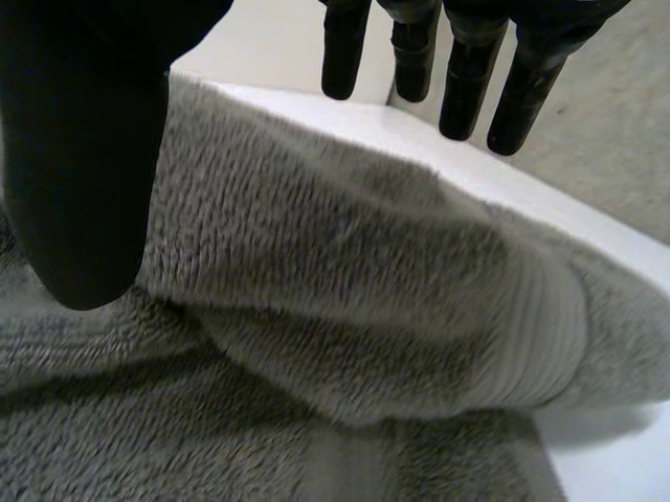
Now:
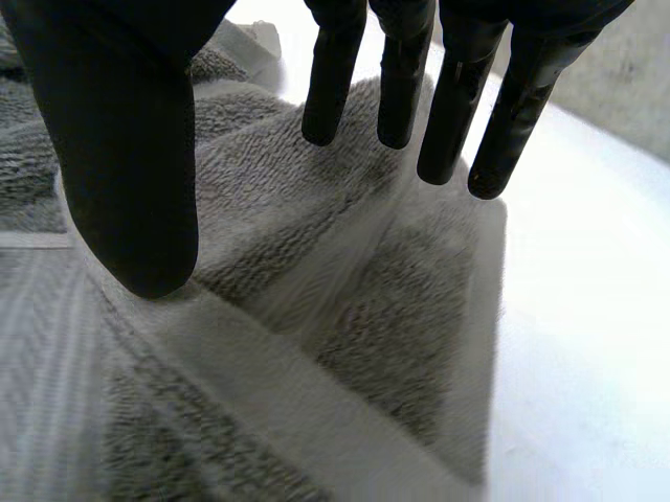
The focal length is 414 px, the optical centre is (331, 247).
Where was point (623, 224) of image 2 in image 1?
out of view
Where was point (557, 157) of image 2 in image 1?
out of view
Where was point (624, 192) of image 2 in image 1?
out of view
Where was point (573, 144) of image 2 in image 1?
out of view
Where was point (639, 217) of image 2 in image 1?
out of view
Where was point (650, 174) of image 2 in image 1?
out of view
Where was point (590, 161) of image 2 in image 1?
out of view
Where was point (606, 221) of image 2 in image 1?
out of view
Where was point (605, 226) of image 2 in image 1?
out of view
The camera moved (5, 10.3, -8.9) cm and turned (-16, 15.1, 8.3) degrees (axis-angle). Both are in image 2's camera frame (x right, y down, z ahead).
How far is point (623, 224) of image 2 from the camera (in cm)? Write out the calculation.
In image 1: out of view, so can't triangulate
Depth by eye ≈ 42.7 cm
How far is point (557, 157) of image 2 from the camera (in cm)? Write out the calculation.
In image 1: out of view, so can't triangulate
Depth by eye ≈ 47.6 cm
